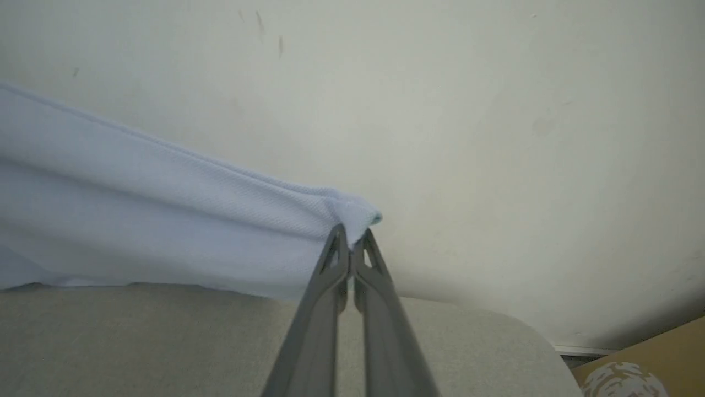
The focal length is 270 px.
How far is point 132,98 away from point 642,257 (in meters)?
0.739

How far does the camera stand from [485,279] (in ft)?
1.509

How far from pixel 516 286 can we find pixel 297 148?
449mm

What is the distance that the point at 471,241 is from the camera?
0.399 m

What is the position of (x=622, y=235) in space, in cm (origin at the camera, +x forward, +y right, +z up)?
(39.3, 41.0, -5.8)

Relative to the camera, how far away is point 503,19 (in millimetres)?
221

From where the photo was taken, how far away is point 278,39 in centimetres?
22.9

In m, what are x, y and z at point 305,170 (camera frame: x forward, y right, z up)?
(0.316, -0.052, 0.030)

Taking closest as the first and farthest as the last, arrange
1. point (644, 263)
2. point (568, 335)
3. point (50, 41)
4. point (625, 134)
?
point (50, 41) < point (625, 134) < point (644, 263) < point (568, 335)

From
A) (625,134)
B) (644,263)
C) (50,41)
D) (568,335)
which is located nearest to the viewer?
(50,41)

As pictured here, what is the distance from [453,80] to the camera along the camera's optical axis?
0.254 metres

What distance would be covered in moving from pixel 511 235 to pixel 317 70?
0.346 metres

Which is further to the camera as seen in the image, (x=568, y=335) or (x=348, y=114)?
(x=568, y=335)

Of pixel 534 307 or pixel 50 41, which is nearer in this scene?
pixel 50 41

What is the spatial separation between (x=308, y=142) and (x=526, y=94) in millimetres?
224

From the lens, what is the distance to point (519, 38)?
9.07 inches

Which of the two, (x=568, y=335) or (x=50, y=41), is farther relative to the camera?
(x=568, y=335)

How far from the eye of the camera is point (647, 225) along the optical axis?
14.89 inches

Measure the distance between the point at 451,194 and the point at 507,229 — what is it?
11.5 centimetres

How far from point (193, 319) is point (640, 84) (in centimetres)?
48.5

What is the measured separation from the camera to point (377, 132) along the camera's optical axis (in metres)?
0.287

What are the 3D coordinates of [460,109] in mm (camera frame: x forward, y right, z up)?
(272, 110, 88)

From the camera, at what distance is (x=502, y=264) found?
436 millimetres
